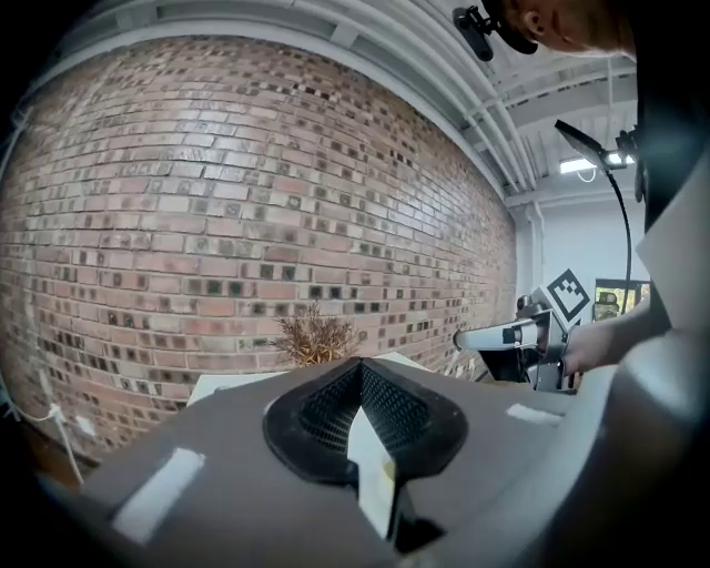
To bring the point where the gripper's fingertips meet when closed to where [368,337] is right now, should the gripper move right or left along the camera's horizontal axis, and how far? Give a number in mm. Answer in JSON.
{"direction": "right", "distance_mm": 41}

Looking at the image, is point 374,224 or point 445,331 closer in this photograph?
point 374,224

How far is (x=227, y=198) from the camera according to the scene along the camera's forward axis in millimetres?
409

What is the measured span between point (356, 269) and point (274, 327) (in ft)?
1.204

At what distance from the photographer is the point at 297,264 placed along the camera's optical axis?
1.767 feet

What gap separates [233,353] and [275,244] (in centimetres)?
37.6

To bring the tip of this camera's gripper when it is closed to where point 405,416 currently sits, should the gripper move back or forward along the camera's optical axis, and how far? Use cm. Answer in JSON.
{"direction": "back", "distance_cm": 5.0}

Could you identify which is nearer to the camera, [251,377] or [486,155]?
[251,377]

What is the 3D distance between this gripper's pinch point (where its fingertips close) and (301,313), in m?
0.487

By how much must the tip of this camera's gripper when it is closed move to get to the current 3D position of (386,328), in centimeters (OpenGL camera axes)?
(12.7, -16.8, -63.9)

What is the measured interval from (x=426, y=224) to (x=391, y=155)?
41.4 centimetres

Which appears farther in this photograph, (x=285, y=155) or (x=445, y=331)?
(x=445, y=331)

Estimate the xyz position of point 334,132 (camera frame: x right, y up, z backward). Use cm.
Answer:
(-9.8, 63.4, -57.1)

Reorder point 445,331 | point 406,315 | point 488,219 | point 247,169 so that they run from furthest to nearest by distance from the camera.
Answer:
1. point 488,219
2. point 445,331
3. point 406,315
4. point 247,169

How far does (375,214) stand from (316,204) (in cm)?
26.0

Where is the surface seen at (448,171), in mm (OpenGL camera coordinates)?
(674, 812, -1016)

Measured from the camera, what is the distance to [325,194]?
1.881 feet

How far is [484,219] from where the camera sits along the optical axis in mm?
1363

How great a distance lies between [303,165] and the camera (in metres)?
0.522

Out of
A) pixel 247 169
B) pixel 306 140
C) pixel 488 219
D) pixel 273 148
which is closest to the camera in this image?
pixel 247 169

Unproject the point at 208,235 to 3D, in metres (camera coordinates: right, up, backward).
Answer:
(-0.442, 0.134, -0.389)

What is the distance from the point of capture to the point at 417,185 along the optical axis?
0.830 metres

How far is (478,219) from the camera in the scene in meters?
1.278

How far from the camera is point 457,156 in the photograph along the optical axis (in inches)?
43.98

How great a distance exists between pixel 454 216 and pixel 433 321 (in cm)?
73.2

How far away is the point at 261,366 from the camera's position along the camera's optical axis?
0.481 metres

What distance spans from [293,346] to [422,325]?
733mm
